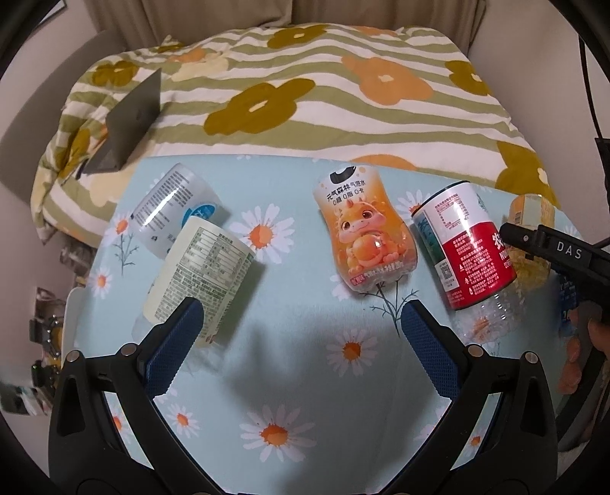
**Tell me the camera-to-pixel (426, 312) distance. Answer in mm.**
93

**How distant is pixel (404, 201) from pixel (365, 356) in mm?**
148

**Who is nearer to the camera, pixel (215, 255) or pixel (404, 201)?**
pixel (215, 255)

